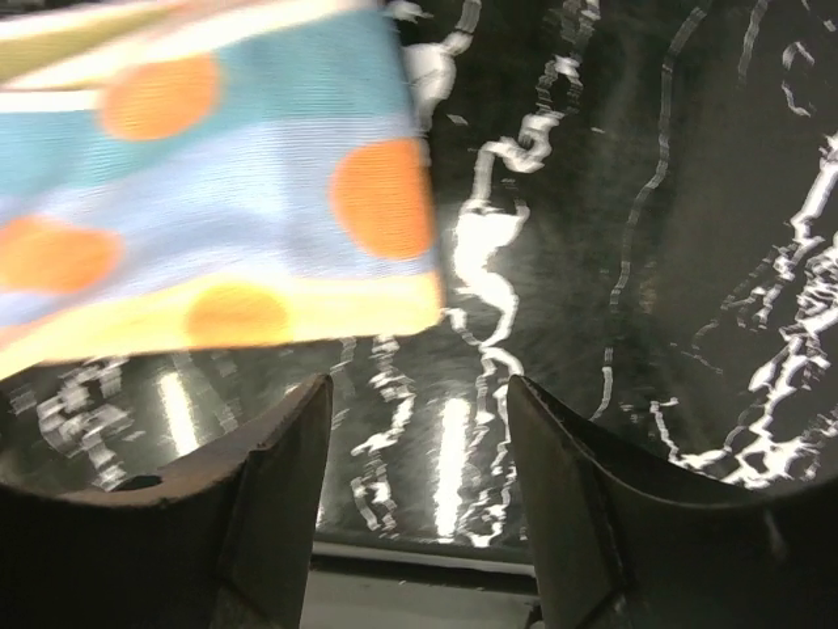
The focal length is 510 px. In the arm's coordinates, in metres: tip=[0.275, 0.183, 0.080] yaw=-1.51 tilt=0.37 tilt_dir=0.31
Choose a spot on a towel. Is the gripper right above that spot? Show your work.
Towel: at (214, 182)
Where the gripper would land: (433, 295)
Offset right in the image ≈ -0.077 m
Offset up in the image ≈ 0.044 m
Image right, in the arm's axes = (cos(yaw), sin(yaw)) = (cos(-1.51), sin(-1.51)) = (0.061, -0.998)
Image up, in the arm's axes = (-sin(yaw), cos(yaw)) = (0.998, 0.061)
Move = offset right · image right + offset up · image up = -0.077 · (0.061, -0.998) + 0.044 · (0.998, 0.061) = (0.039, 0.080) m
Target = tip + move = (0.275, 0.183) + (0.039, 0.080) = (0.314, 0.263) m
Distance to move = √(0.039² + 0.080²) = 0.089 m
Lined up (within 0.02 m)? 0.089 ≥ 0.02, so no
